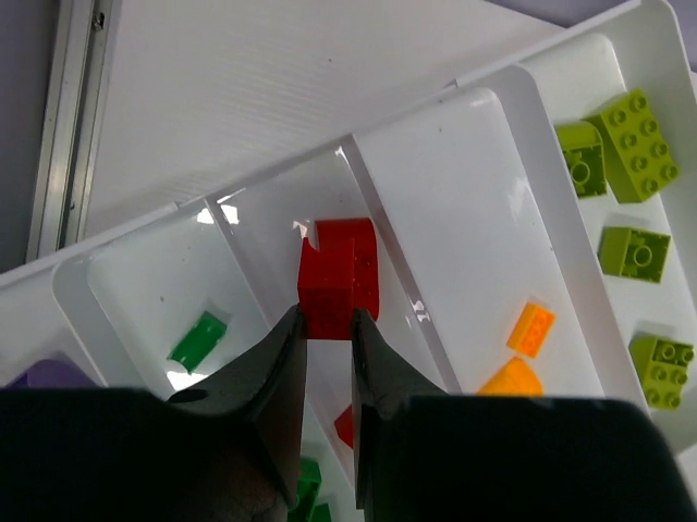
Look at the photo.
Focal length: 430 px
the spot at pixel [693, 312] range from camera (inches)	11.9
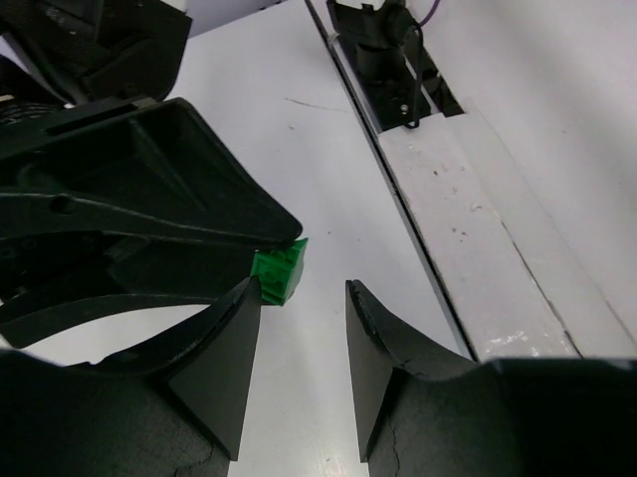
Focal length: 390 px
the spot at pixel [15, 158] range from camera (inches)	5.0
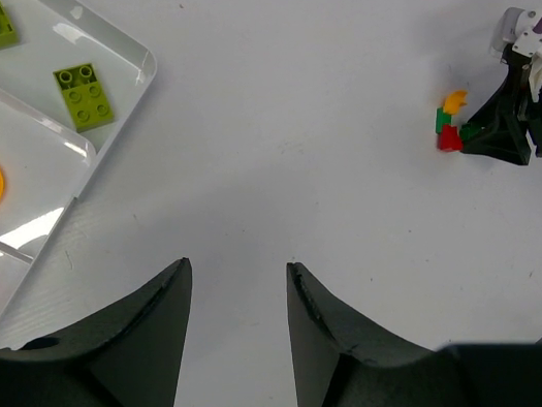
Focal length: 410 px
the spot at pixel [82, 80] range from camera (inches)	13.0
